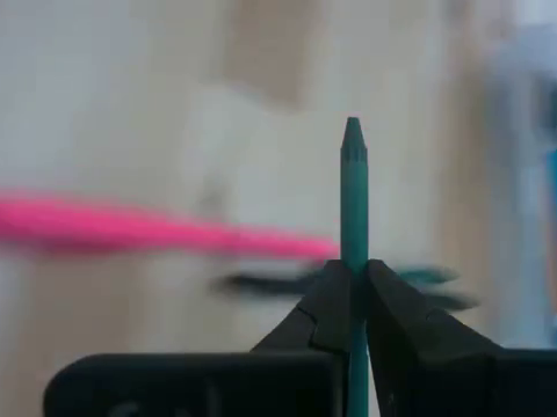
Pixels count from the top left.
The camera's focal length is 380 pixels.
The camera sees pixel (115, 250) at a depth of 5 inches.
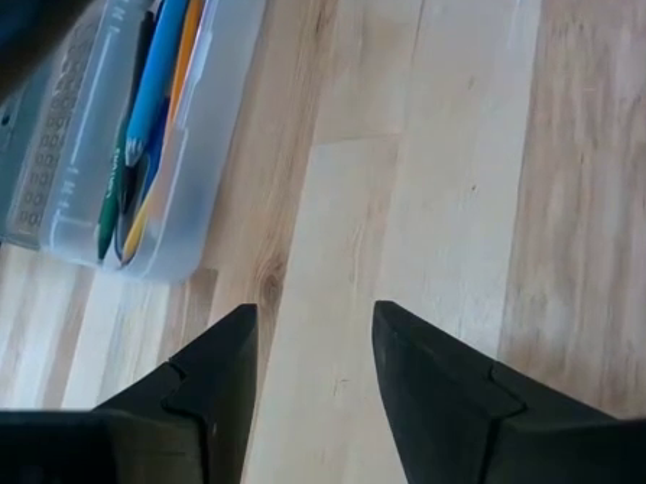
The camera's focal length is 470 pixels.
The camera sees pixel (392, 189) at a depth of 7 inches.
